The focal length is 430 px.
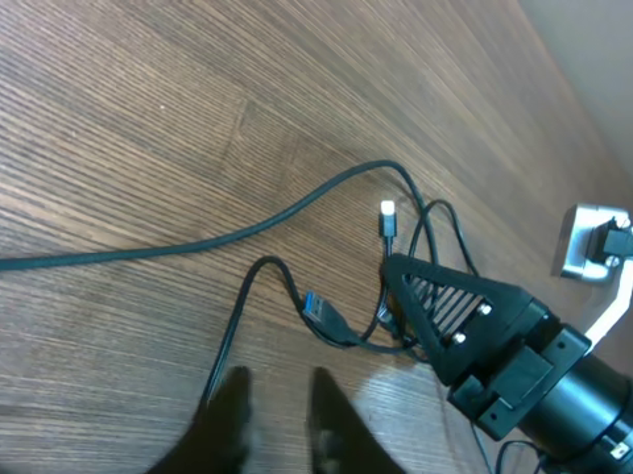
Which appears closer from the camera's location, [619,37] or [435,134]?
[435,134]

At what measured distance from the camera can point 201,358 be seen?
195 millimetres

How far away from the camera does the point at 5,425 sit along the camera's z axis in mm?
142

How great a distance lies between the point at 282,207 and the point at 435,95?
0.18 m

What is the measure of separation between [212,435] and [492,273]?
366 millimetres

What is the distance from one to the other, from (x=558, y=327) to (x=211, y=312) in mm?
165

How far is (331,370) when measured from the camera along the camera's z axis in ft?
0.82

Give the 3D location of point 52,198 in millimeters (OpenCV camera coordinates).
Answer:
(-101, -15, 155)

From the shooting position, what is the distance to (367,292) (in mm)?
275

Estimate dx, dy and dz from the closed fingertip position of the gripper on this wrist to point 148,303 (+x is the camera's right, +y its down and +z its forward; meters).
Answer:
(-0.065, -0.005, 0.084)

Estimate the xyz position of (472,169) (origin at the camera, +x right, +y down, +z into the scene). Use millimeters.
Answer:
(131, -57, 371)

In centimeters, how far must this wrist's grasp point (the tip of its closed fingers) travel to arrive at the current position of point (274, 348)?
13.2

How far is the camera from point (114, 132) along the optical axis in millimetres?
172

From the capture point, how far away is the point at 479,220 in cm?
37.6

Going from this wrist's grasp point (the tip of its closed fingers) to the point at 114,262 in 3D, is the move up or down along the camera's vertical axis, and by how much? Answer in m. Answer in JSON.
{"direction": "up", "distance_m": 0.023}

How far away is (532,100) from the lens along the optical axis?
45.9 cm

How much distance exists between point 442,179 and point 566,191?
26.4 centimetres

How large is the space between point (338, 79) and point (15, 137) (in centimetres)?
18.0

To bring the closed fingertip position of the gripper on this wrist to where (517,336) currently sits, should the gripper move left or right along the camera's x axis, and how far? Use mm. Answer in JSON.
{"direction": "right", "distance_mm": 111}

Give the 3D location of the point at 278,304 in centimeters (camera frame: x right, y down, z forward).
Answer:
(-2.0, 3.6, 22.7)

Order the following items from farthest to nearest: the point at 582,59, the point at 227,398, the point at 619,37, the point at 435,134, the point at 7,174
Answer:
the point at 582,59, the point at 619,37, the point at 435,134, the point at 7,174, the point at 227,398

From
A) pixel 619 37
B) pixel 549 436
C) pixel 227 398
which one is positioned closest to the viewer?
pixel 227 398

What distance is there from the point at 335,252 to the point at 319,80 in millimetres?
102

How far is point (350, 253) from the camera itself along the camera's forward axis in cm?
26.5

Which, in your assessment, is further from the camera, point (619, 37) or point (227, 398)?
point (619, 37)

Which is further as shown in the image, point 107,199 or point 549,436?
point 549,436

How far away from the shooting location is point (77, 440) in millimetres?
158
